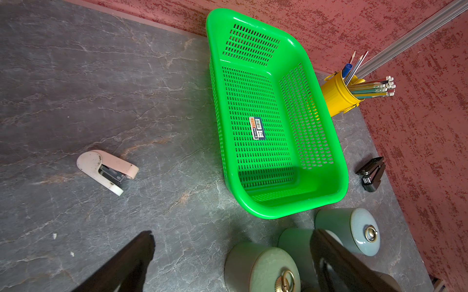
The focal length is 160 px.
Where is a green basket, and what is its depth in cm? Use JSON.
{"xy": [286, 171], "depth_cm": 38.7}
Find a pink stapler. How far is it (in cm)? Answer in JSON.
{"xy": [108, 169], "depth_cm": 22.6}
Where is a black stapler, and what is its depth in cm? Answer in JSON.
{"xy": [373, 169], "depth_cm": 49.9}
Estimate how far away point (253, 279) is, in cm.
20.3
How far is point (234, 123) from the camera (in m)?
0.37
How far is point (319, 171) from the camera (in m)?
0.36
